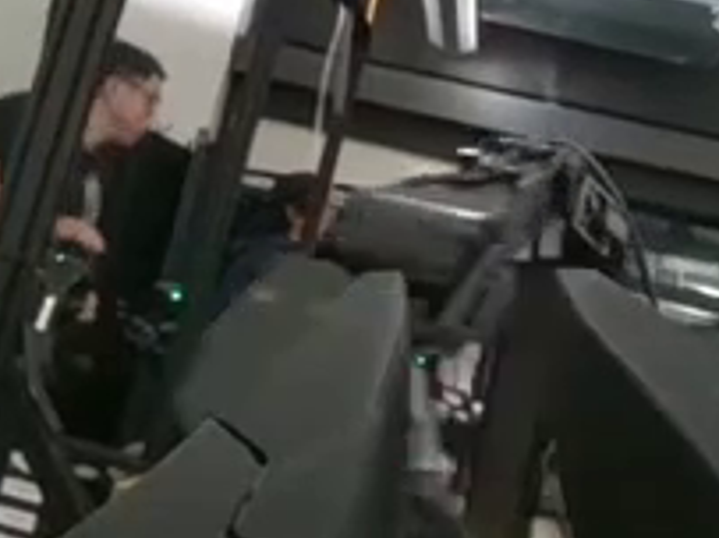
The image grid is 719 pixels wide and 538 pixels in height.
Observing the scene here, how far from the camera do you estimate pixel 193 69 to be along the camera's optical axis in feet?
12.433

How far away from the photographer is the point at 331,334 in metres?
0.089

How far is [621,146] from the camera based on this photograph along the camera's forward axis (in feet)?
13.293

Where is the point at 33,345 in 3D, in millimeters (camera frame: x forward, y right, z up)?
(817, -226, -51)

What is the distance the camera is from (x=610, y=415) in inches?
3.48

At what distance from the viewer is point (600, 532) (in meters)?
0.095

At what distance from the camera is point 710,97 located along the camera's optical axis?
13.259 ft

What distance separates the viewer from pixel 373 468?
73 mm

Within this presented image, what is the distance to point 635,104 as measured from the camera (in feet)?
13.325

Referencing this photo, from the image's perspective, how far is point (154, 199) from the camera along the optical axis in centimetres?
320.3
